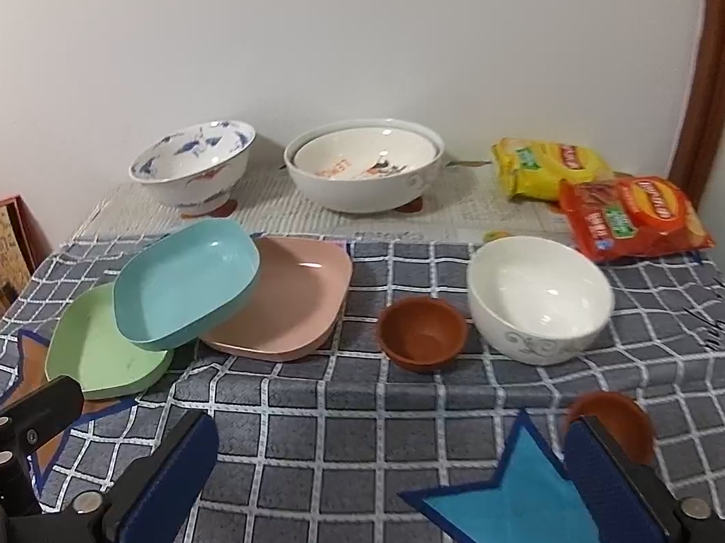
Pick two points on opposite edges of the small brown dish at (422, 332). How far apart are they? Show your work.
Real size ≈ 6.9 cm
Edges: (379, 319), (461, 347)
Apparent size = √((461 − 379)² + (347 − 319)²) = 87 px
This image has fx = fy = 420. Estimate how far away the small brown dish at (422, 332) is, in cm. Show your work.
Depth = focal length × real size / apparent size = 420 × 6.9 / 87 = 33.3 cm
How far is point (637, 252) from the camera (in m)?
0.398
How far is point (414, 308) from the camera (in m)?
0.347
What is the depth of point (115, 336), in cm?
35.1
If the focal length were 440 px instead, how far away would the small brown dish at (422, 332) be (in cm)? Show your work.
Depth = focal length × real size / apparent size = 440 × 6.9 / 87 = 34.9 cm
